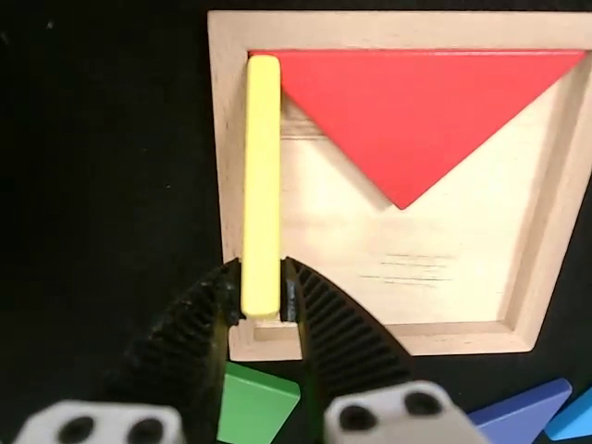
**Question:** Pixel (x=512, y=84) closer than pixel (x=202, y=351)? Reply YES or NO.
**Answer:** NO

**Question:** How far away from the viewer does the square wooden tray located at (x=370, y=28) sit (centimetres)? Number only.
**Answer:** 11.9

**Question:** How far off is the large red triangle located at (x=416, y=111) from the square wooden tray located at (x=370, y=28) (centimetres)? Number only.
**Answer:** 2.8

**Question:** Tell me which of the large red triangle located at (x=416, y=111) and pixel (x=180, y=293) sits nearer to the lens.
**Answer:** large red triangle located at (x=416, y=111)

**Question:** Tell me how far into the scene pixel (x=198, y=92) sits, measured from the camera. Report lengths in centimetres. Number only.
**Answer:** 12.7

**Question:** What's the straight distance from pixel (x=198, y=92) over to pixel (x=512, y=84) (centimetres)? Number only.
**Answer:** 9.5

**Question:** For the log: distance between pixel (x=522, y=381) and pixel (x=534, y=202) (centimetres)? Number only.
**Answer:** 9.2

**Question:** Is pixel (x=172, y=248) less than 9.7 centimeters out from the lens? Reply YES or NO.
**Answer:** NO

